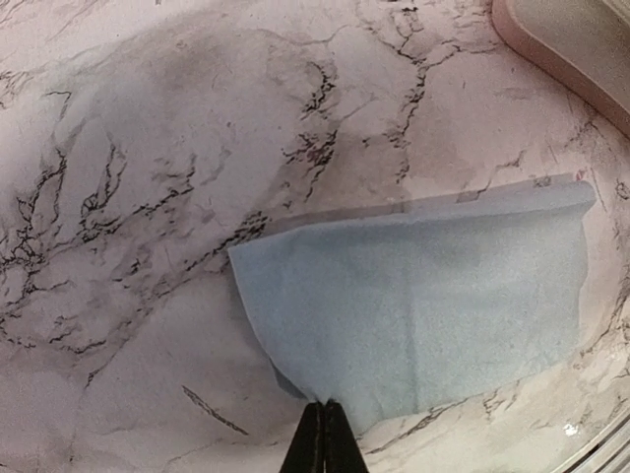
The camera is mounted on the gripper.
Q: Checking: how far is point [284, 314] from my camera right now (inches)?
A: Depth: 4 in.
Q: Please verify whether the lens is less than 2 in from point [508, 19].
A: no
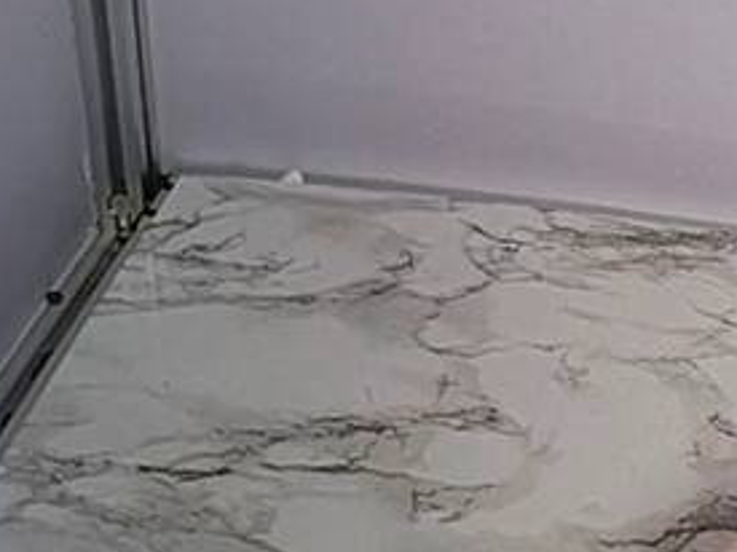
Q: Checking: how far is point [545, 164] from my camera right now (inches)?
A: Depth: 19 in.
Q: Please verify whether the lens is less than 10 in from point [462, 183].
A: no
